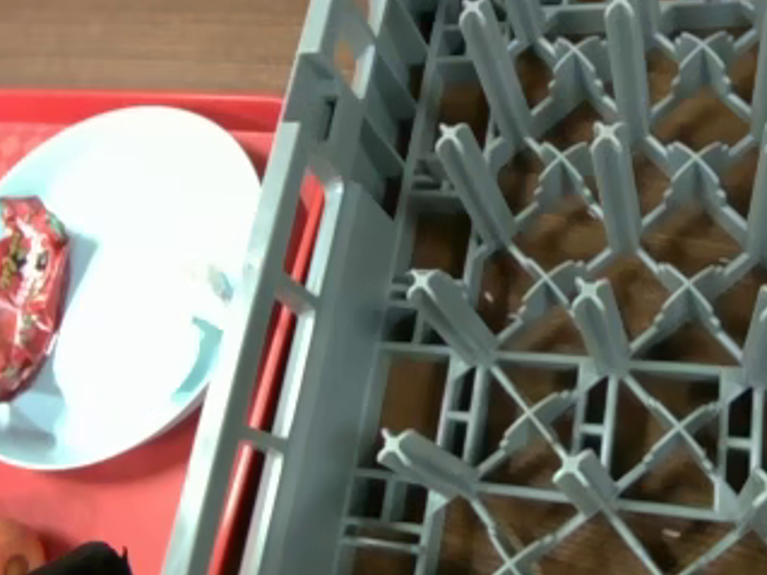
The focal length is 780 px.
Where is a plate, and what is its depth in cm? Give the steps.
Position in the image: (143, 176)
Edge pixels: (37, 468), (135, 109)
Span in pixels = √((135 - 37)² + (468 - 109)²) = 372 px
Physical span ≈ 18.3 cm
Distance = focal length · physical span / span in pixels = 780 · 18.3 / 372 = 38.4 cm
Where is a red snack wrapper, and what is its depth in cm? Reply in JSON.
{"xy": [3, 304], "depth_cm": 37.5}
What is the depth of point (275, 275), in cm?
25.8
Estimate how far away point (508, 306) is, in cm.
32.3
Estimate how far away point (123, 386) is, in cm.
36.3
